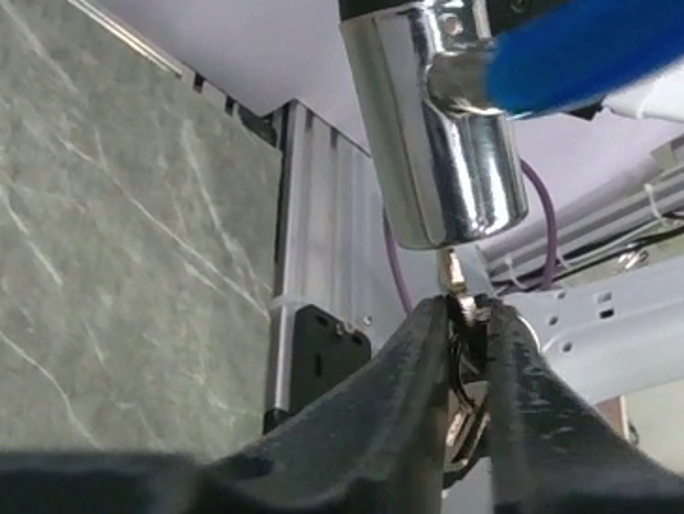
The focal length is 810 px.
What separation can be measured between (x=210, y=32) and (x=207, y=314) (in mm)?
228

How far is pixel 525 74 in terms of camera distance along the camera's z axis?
0.333 feet

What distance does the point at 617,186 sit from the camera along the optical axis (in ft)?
2.487

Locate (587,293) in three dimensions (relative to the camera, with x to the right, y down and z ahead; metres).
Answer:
(0.134, 0.020, 0.427)

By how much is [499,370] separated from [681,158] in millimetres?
696

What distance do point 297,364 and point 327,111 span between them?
0.245m

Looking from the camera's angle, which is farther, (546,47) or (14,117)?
(14,117)

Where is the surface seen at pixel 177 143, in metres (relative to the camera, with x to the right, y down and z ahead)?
(-0.104, -0.075, 0.557)

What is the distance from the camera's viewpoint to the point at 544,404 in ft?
0.301

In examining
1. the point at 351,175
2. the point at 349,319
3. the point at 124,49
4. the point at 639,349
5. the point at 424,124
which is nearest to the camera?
the point at 424,124

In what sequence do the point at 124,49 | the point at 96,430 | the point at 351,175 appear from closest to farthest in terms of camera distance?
1. the point at 96,430
2. the point at 124,49
3. the point at 351,175

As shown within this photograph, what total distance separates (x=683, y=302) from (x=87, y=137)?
0.347 m

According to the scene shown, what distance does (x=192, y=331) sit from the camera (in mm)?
498

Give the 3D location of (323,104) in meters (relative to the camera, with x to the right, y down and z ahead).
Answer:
(-0.013, -0.128, 0.690)

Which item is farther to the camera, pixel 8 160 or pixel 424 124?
pixel 8 160

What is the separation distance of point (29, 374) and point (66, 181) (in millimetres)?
114

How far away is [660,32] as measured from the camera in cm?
8.3

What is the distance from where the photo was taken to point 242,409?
501 millimetres

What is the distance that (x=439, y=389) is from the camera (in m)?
0.118

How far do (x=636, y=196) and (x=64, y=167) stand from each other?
50.9cm

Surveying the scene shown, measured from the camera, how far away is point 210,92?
2.093ft

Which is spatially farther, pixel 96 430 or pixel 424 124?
pixel 96 430

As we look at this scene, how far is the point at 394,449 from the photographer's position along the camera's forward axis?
0.274ft
